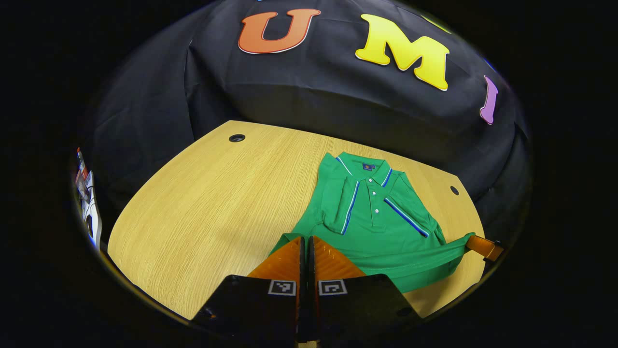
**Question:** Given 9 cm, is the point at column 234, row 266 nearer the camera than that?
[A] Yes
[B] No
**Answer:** B

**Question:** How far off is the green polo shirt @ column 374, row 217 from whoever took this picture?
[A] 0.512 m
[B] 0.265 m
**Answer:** B

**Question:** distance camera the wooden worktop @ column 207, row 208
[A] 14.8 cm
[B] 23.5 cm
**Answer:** B

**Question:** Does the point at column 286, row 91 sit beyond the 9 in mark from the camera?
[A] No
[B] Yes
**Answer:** B

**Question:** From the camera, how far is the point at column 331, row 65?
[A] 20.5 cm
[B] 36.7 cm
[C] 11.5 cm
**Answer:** B

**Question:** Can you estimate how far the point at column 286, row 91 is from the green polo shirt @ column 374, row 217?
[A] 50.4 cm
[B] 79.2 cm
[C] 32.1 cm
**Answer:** A

